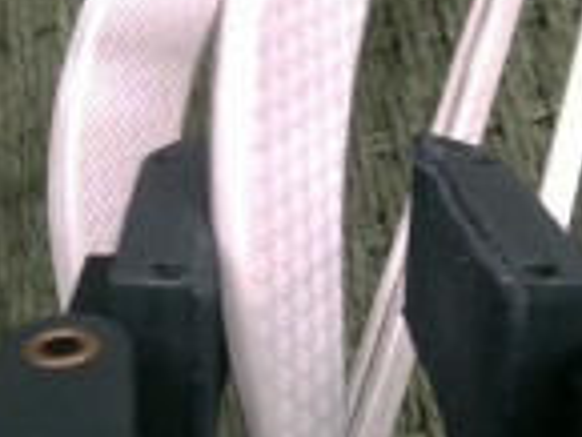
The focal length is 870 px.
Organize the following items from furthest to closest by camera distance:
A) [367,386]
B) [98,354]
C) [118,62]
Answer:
[367,386]
[118,62]
[98,354]

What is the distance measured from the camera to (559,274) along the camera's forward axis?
0.08 m

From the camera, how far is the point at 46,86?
0.22 meters

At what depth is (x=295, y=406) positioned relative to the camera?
0.09m

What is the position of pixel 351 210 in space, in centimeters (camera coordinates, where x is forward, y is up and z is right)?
(20.9, 0.2, 1.4)

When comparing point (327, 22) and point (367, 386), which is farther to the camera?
point (367, 386)

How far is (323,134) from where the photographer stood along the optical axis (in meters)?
0.08

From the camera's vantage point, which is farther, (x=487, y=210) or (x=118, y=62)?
(x=118, y=62)

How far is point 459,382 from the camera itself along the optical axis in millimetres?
88

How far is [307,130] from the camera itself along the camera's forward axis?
0.08 metres

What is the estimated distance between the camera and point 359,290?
7.98 inches

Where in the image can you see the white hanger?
(291, 82)

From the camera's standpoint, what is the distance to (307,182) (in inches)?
3.28

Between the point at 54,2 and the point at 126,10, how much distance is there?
120mm

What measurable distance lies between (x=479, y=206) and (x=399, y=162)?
0.402ft

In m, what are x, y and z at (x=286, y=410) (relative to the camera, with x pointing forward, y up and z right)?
(0.086, -0.018, -0.001)

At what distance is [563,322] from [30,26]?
0.18 metres

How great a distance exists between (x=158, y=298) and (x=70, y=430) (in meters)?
0.02
